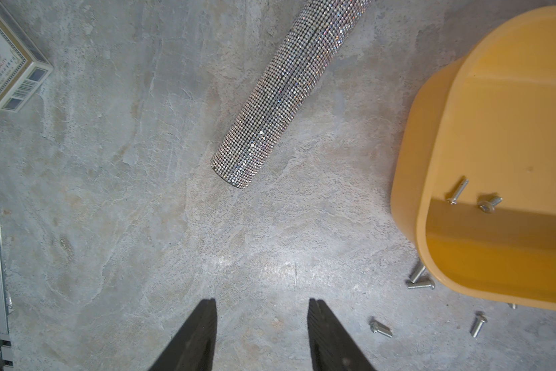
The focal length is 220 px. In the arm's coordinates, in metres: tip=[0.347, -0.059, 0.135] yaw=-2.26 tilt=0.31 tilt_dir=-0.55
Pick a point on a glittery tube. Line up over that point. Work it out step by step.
Glittery tube: at (335, 5)
Spot straight below the gripper: (269, 212)
Offset right in the image: about 0.045 m
Offset up in the image: about 0.146 m
Image right, in the arm's axes = (cos(yaw), sin(yaw)) = (cos(-2.26), sin(-2.26)) = (-0.636, -0.772)
Image up, in the arm's axes = (-sin(yaw), cos(yaw)) = (0.772, -0.636)
Move = offset right * image right + offset up * image up = 0.045 * (-0.636, -0.772) + 0.146 * (0.772, -0.636) = (0.084, -0.128) m
New position = tip + move = (0.347, -0.059) + (0.084, -0.128) = (0.431, -0.187) m
Length of the move = sqrt(0.084^2 + (-0.128)^2) = 0.153 m
Lined up to begin with (within 0.02 m)? 0.153 >= 0.02, so no
